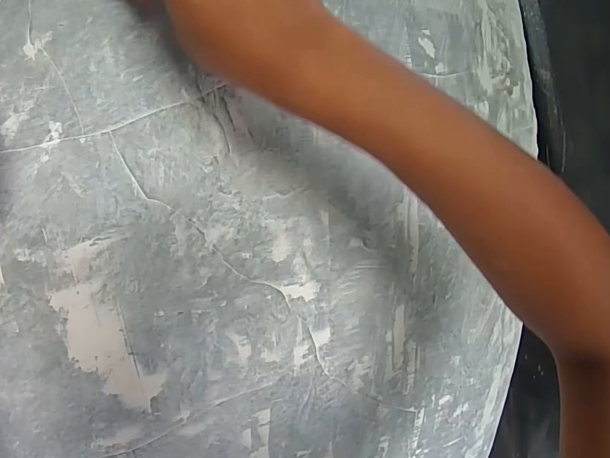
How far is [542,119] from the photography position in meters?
0.478

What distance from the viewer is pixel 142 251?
28.0 cm

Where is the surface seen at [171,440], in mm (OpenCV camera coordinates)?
(-100, 168, 313)

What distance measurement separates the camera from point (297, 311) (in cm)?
34.9

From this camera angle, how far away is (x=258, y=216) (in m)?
0.320

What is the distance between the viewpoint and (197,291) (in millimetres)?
304

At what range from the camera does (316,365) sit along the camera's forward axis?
0.368 metres

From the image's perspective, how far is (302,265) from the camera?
0.344 metres

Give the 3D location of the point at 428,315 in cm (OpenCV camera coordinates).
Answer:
(12.5, 7.9, 42.7)

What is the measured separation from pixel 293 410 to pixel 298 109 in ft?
0.865

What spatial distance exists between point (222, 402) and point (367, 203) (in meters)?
0.199

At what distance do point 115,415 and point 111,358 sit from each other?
0.161 feet

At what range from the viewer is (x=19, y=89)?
0.224m

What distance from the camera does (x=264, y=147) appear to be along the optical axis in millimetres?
314

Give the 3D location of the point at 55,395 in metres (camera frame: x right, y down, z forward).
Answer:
(-0.172, 0.116, 0.261)
